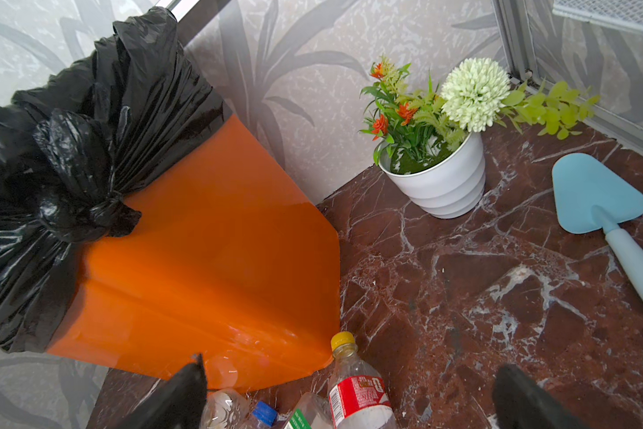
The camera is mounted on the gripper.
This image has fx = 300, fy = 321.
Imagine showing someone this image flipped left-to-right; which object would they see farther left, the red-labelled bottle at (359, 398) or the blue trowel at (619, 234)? the blue trowel
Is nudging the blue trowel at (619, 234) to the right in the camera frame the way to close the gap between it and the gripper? no
